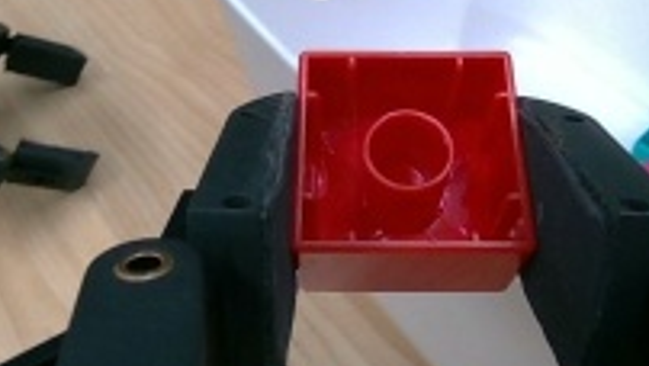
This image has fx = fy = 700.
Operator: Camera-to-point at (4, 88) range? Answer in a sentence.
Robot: I'd estimate 420 mm.
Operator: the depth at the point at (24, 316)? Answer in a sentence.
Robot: Its depth is about 328 mm.
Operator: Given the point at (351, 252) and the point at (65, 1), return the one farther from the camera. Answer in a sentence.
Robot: The point at (65, 1), it's more distant.
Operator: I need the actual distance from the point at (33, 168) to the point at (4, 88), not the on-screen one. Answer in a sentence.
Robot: It comes to 112 mm.
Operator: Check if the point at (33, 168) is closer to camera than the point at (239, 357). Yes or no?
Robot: No
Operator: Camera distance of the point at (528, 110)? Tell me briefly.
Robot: 100 mm.
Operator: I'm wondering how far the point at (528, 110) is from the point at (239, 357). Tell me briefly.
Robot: 53 mm or so.
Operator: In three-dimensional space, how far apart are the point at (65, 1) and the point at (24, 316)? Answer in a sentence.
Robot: It comes to 228 mm.
